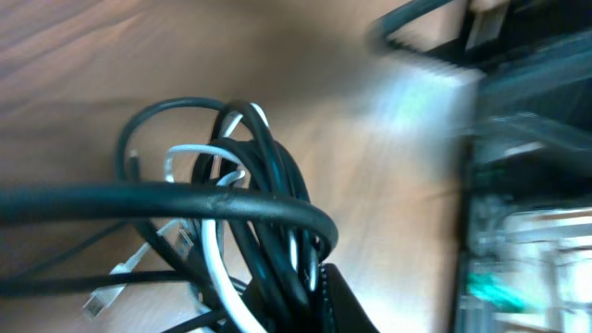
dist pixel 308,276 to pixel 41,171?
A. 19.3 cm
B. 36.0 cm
A
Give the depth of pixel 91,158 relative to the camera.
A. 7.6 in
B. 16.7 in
A
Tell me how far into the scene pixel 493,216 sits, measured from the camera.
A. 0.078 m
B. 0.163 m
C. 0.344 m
C
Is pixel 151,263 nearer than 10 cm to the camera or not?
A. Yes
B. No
B
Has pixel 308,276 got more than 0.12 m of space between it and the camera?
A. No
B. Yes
A
